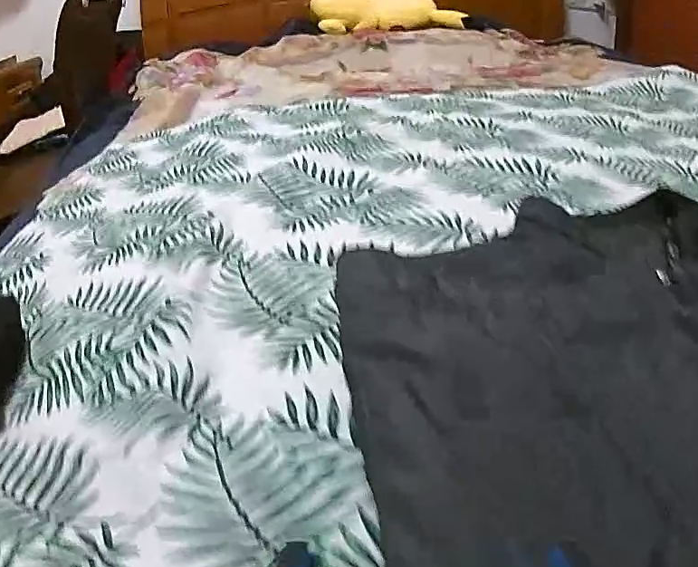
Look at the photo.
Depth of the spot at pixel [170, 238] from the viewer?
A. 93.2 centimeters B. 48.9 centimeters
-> B
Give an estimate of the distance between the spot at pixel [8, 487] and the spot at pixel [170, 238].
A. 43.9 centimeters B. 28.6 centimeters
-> B
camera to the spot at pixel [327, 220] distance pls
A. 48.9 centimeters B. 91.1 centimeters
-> A
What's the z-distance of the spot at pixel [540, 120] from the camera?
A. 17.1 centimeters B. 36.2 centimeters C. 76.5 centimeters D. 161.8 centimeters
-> C
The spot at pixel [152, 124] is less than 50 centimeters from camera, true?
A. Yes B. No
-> B
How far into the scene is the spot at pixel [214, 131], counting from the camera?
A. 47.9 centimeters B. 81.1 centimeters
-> B
